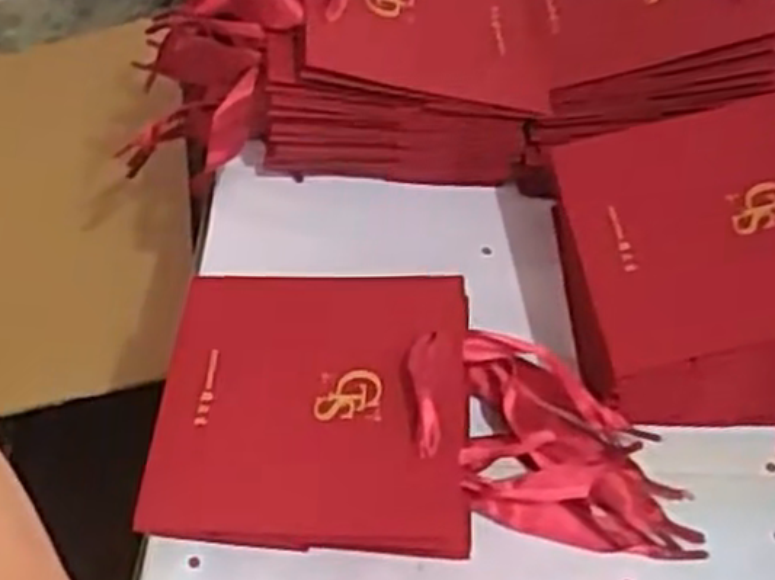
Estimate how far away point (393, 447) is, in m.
0.485
